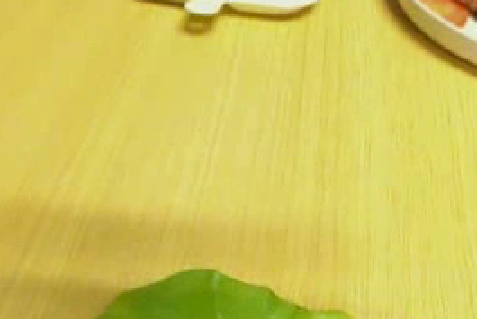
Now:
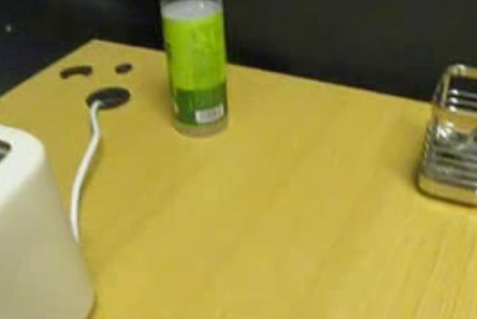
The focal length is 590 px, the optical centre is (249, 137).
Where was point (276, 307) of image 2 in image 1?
out of view
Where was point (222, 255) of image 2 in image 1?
out of view
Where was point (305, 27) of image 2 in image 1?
out of view
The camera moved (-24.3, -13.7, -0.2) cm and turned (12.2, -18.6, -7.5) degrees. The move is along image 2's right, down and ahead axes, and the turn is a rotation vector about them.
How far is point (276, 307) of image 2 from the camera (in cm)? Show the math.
Same point in image 1: out of view, so can't triangulate
Estimated depth ≈ 42.8 cm
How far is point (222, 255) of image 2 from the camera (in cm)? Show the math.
Same point in image 1: out of view, so can't triangulate
Estimated depth ≈ 48.4 cm
